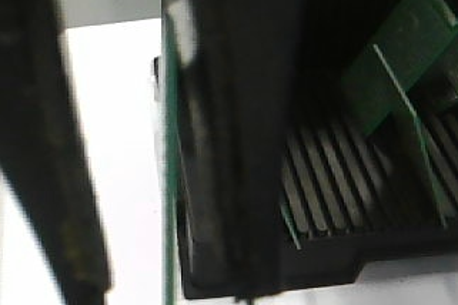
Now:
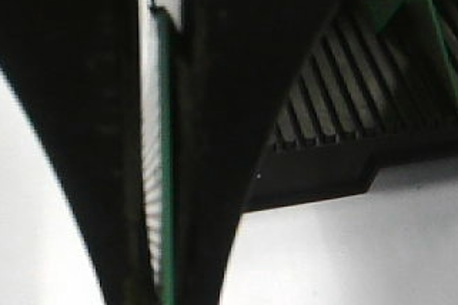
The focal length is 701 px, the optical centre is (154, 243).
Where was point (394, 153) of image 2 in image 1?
[380, 249]
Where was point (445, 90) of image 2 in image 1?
[427, 195]
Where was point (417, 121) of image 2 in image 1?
[401, 222]
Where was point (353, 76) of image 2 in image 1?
[343, 176]
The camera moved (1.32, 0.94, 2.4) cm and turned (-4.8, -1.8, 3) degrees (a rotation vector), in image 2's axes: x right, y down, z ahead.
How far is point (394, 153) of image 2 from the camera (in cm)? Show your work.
Same point in image 1: (380, 249)
Lens distortion: small
Corrected for the turn = (380, 249) rotated by (4.8, 1.8, -3) degrees = (404, 177)
Parallax in y = 177 - 153 = 24 px
Pixels from centre = 177 - 243 = -66 px
Depth = (focal length · move down - pixels from centre · move ahead) / parallax = (701 · 0.94 - (-66) · 2.4) / 24 = (658.94 - (-158.4)) / 24 = 817.34 / 24 = 34.1 cm
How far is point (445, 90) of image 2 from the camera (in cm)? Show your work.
Same point in image 1: (427, 195)
Lens distortion: small
Corrected for the turn = (427, 195) rotated by (4.8, 1.8, -3) degrees = (451, 119)
Parallax in y = 119 - 90 = 29 px
Pixels from centre = 119 - 243 = -124 px
Depth = (focal length · move down - pixels from centre · move ahead) / parallax = (701 · 0.94 - (-124) · 2.4) / 29 = (658.94 - (-297.6)) / 29 = 956.54 / 29 = 33.0 cm
